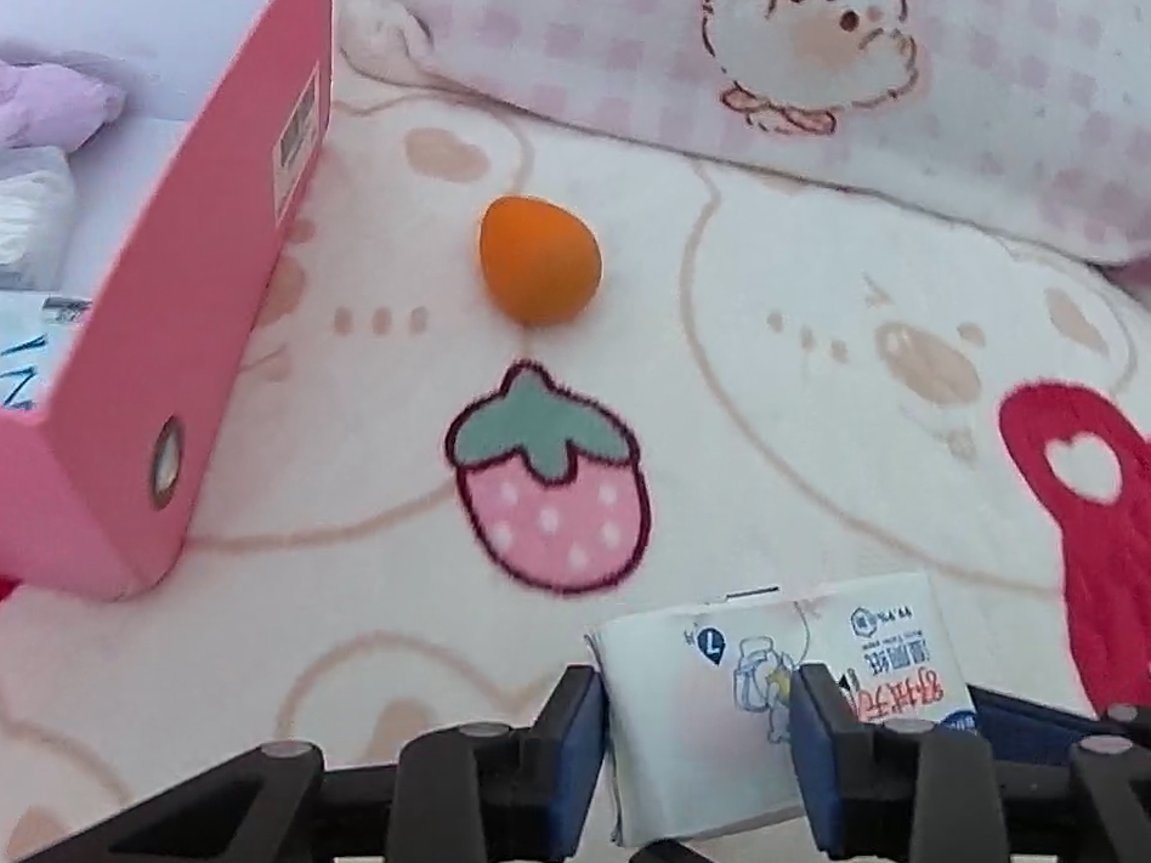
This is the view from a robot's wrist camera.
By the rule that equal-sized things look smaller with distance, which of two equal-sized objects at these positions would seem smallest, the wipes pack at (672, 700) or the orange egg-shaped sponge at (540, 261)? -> the orange egg-shaped sponge
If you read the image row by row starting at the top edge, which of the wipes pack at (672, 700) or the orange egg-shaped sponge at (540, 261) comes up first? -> the orange egg-shaped sponge
